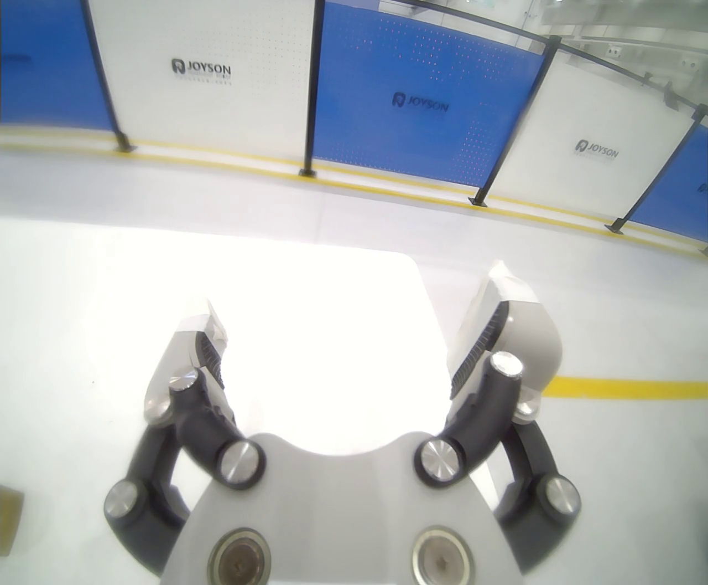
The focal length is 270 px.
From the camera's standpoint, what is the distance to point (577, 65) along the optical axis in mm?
1541

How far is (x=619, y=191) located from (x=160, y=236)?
3108 millimetres

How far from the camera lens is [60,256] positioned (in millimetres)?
355

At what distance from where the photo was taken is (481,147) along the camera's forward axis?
191.5cm

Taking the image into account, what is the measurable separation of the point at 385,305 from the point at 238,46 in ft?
6.658

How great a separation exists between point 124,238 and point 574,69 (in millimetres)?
2518

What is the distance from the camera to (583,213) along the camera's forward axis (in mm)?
2212

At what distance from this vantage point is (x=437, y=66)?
1.602m

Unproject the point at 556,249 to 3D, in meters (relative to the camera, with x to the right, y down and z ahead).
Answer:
(1.541, -0.235, 1.887)

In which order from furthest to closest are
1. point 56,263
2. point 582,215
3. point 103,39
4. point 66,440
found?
1. point 582,215
2. point 103,39
3. point 56,263
4. point 66,440

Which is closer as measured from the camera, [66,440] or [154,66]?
[66,440]

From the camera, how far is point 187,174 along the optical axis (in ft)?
5.985

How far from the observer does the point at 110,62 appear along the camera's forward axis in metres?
1.596

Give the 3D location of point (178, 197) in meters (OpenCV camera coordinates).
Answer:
(-1.050, -0.522, 1.639)

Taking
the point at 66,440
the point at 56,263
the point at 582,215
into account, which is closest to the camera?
the point at 66,440

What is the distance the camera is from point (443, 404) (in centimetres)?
28.5

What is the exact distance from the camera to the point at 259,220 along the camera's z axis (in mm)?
1601

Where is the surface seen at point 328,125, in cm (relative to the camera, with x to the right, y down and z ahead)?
(-12.8, -110.0, 186.1)

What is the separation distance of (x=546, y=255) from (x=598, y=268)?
413mm

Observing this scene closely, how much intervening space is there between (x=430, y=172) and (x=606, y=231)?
5.713 feet

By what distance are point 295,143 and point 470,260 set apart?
1491 mm

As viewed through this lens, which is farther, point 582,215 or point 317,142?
point 582,215

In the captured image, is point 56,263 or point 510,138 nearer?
point 56,263
